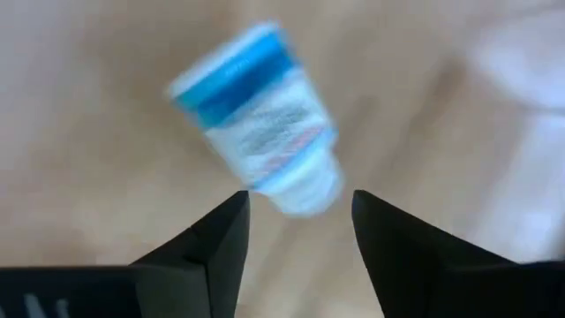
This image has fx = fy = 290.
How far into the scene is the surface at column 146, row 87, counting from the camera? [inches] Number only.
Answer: 5.3
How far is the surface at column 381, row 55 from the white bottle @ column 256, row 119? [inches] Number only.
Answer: 4.4
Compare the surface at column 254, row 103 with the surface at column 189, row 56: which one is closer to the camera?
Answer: surface at column 254, row 103
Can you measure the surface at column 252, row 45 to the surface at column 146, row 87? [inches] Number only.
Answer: 2.2
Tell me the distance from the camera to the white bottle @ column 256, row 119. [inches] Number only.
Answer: 4.7
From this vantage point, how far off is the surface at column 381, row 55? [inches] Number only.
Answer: 7.2
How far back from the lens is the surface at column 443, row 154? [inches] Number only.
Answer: 9.0
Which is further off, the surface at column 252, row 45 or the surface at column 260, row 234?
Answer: surface at column 260, row 234
